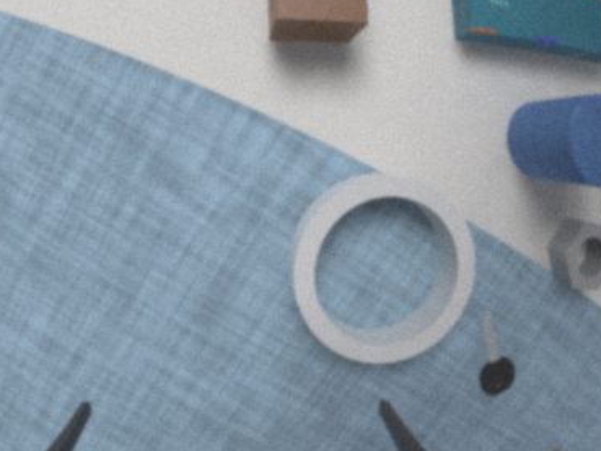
If I'm looking through this camera, how far away is point (556, 323)?
A: 0.29 m B: 0.13 m
Answer:
A: 0.29 m
Estimate the camera's range to the nut at pixel (593, 256).
A: 0.53 m B: 0.27 m
Answer:
B: 0.27 m
Find the distance between point (391, 82) and the camera.
A: 0.46 m B: 0.25 m C: 0.14 m D: 0.07 m
Answer:
B: 0.25 m
Please report the distance between the lens and the cylinder at pixel (572, 140).
A: 0.29 m B: 0.14 m C: 0.10 m D: 0.20 m
Answer:
D: 0.20 m
